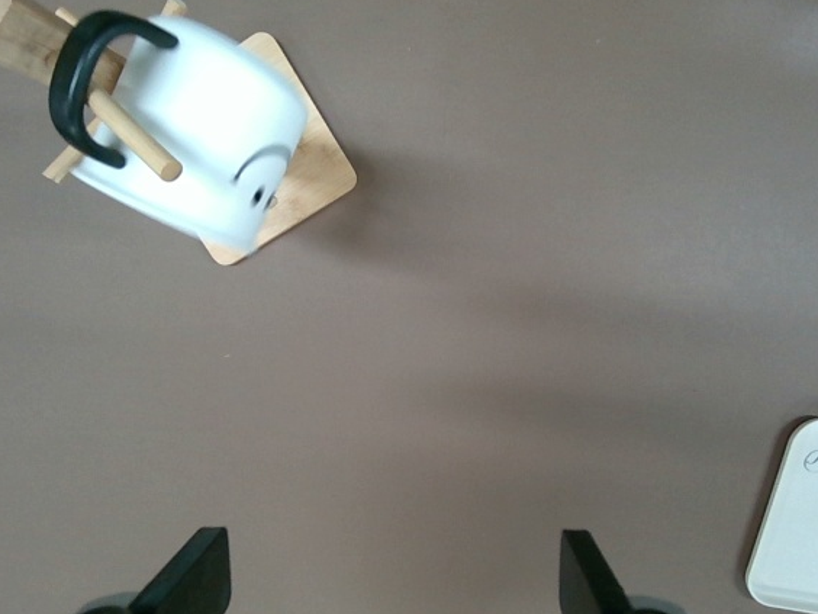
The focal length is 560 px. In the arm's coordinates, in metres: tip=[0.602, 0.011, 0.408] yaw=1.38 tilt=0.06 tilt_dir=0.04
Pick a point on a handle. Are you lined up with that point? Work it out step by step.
Handle: at (70, 86)
Where the gripper would land: (415, 350)
Offset right in the picture ≈ -0.128 m
Offset up in the picture ≈ 0.158 m
Picture right, in the arm's axes = (cos(yaw), sin(yaw)) = (cos(1.38), sin(1.38)) = (0.190, 0.982)
Picture up, in the arm's axes = (-sin(yaw), cos(yaw)) = (-0.982, 0.190)
Move = offset right * picture right + offset up * picture up = -0.128 * (0.190, 0.982) + 0.158 * (-0.982, 0.190) = (-0.179, -0.096) m
Target = tip + move = (0.602, 0.011) + (-0.179, -0.096) = (0.423, -0.085) m
Distance to move = sqrt((-0.179)^2 + (-0.096)^2) = 0.203 m
Lined up (within 0.02 m)? 0.203 >= 0.02, so no
